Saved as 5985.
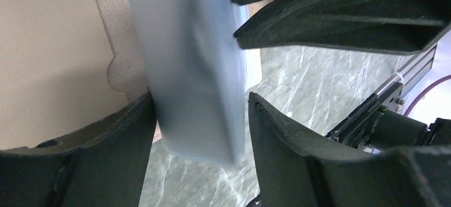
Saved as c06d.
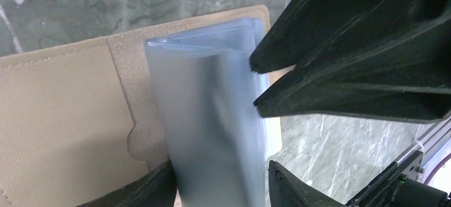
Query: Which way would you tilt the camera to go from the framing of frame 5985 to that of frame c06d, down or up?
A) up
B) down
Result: A)
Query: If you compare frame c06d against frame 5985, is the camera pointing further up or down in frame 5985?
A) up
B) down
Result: B)
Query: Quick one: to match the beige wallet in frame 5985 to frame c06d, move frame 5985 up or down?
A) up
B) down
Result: B)
